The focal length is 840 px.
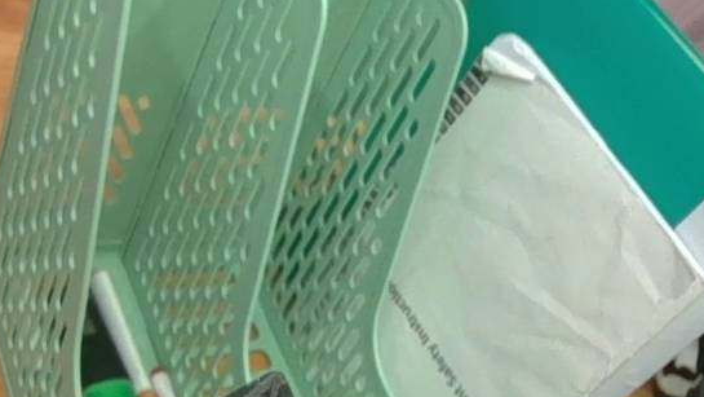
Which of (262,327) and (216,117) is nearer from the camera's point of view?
(216,117)

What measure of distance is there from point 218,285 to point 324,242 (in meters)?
0.084

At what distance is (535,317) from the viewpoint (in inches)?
17.83

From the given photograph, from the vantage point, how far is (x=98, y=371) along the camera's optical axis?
1.659 ft

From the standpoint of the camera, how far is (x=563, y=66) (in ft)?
1.515

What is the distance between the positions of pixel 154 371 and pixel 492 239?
0.701 ft

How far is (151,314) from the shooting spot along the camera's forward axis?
1.783 ft

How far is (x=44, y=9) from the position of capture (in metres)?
0.402

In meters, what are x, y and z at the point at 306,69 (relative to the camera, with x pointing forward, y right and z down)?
(0.391, -0.017, -0.056)

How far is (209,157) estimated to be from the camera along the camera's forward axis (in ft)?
1.545

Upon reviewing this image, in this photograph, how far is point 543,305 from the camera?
1.476ft

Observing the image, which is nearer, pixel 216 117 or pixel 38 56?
pixel 38 56

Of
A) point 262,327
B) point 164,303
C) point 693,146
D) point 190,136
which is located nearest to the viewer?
point 693,146

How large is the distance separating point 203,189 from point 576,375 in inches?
8.82

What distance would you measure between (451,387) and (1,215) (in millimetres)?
255

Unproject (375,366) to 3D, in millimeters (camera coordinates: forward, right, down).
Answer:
(491, 14, 98)

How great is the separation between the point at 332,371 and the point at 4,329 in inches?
7.01

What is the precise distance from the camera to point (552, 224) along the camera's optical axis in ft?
1.461

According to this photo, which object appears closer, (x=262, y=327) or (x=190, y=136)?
(x=190, y=136)

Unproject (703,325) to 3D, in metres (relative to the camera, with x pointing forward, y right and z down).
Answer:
(0.407, 0.181, 0.065)

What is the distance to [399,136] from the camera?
46.8 centimetres

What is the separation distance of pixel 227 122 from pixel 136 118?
0.216ft

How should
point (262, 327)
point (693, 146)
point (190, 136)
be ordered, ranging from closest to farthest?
point (693, 146) < point (190, 136) < point (262, 327)
